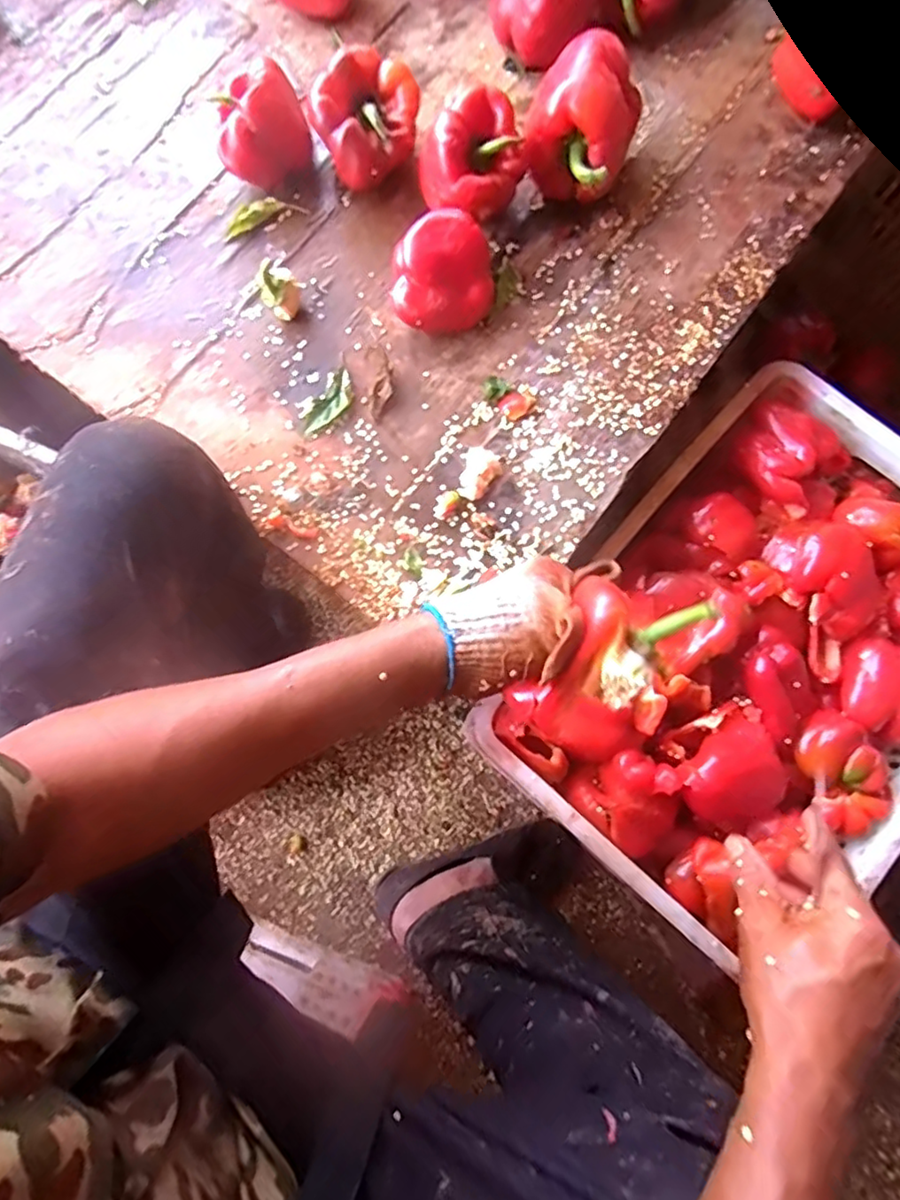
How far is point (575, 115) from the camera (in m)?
0.50
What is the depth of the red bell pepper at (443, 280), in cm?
53.3
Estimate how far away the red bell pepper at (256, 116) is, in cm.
56.0
